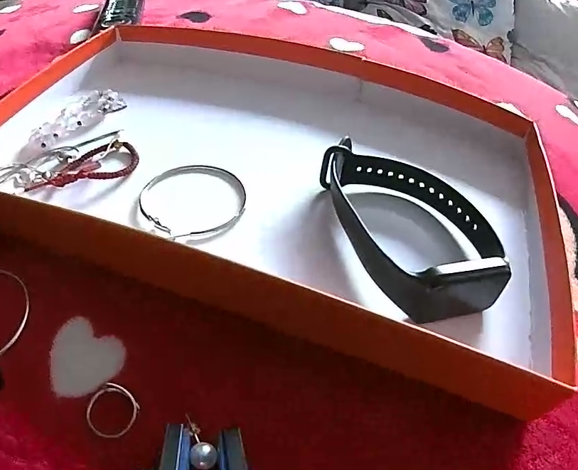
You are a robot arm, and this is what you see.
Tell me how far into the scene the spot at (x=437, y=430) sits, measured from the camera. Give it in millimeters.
135 millimeters
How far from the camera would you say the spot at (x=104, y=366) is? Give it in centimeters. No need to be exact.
14 centimeters
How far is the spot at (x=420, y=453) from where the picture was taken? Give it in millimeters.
129 millimeters
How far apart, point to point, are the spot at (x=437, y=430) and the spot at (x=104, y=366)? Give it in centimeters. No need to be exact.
12 centimeters
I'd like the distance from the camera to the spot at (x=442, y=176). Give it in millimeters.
231 millimeters
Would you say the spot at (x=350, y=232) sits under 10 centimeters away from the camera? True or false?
False
